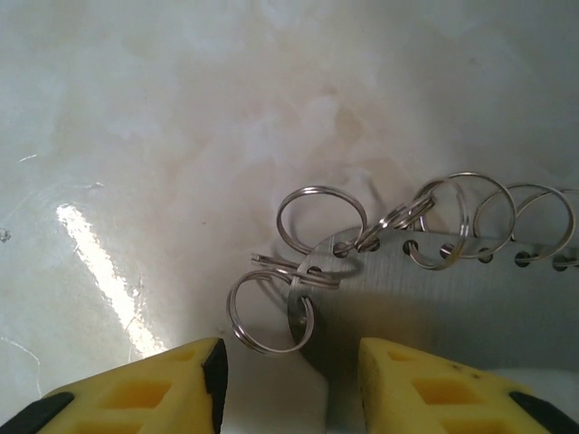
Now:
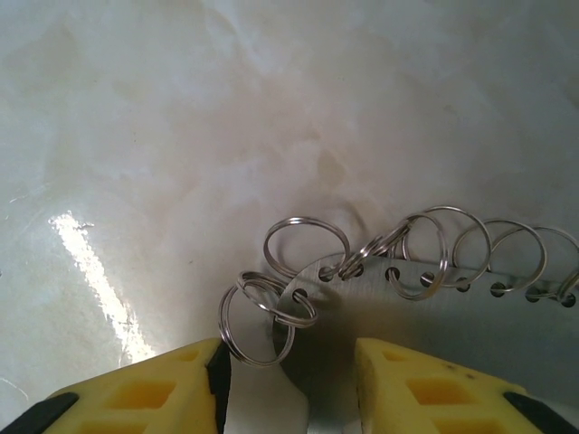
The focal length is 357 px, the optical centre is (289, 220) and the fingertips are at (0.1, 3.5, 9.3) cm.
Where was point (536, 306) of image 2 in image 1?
[564, 275]
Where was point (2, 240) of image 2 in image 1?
[11, 200]
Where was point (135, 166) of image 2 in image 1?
[145, 124]
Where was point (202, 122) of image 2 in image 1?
[214, 77]
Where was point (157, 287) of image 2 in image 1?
[170, 249]
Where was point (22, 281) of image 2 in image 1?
[31, 243]
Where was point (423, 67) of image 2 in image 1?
[446, 18]
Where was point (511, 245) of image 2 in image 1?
[537, 210]
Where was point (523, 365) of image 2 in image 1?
[549, 338]
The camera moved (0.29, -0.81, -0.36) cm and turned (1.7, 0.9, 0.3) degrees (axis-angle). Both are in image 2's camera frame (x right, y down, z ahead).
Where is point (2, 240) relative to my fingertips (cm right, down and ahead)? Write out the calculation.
Same point in image 1: (11, 200)
Lens distortion: small
Corrected for the turn = (11, 200) rotated by (-1.7, -0.9, -0.3) degrees = (2, 212)
Parallax in y = 212 - 240 = -28 px
Pixels from centre = 212 - 220 = -8 px
Depth = (focal length * move down - pixels from centre * move ahead) / parallax = (357 * (-0.81) - (-8) * (-0.36)) / (-28) = (-289.17 - 2.88) / (-28) = -292.05 / (-28) = 10.4 cm
Right of the camera = (x - centre x) * depth / focal length = (2 - 289) * 10.4 / 357 = -8.4 cm
Down from the camera = (y - centre y) * depth / focal length = (240 - 220) * 10.4 / 357 = 0.6 cm
From the fingertips = (right, down, depth) - fingertips = (-8.4, 0.6, 10.4) - (0.1, 3.5, 9.3) = (-8.5, -2.9, 1.1) cm
Between the fingers? no
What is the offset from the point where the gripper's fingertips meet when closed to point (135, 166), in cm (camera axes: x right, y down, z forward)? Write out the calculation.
Same point in image 1: (145, 124)
Lens distortion: small
Corrected for the turn = (145, 124) rotated by (-1.7, -0.9, -0.3) degrees = (139, 135)
Parallax in y = 135 - 166 = -31 px
Pixels from centre = 135 - 220 = -85 px
Depth = (focal length * move down - pixels from centre * move ahead) / parallax = (357 * (-0.81) - (-85) * (-0.36)) / (-31) = (-289.17 - 30.6) / (-31) = -319.77 / (-31) = 10.3 cm
Right of the camera = (x - centre x) * depth / focal length = (135 - 289) * 10.3 / 357 = -4.4 cm
Down from the camera = (y - centre y) * depth / focal length = (166 - 220) * 10.3 / 357 = -1.6 cm
From the fingertips = (right, down, depth) - fingertips = (-4.4, -1.6, 10.3) - (0.1, 3.5, 9.3) = (-4.5, -5.1, 1.0) cm
Between the fingers? no
